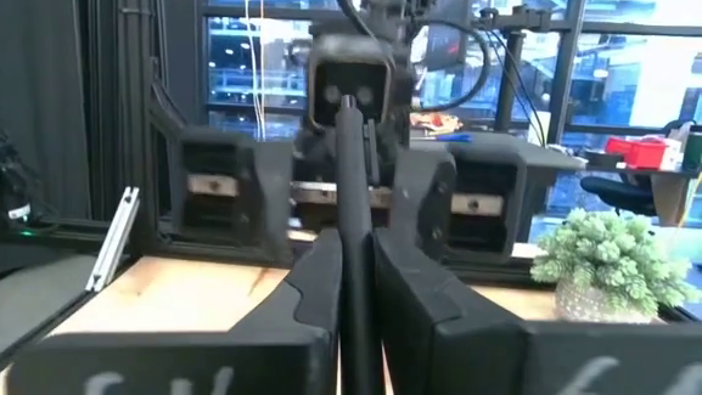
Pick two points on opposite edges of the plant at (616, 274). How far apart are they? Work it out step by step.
True size ≈ 9.9 cm
Edges: (611, 307), (625, 218)
Apparent size = √((625 − 611)² + (307 − 218)²) = 90 px
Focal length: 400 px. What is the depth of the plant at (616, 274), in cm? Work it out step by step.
Distance from the camera = focal length × true size / apparent size = 400 × 9.9 / 90 = 44.0 cm
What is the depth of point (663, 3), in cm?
297.4
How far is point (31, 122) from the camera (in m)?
2.00
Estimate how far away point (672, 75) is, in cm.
303.8
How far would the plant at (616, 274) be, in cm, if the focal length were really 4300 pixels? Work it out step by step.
Distance from the camera = focal length × true size / apparent size = 4300 × 9.9 / 90 = 473.0 cm
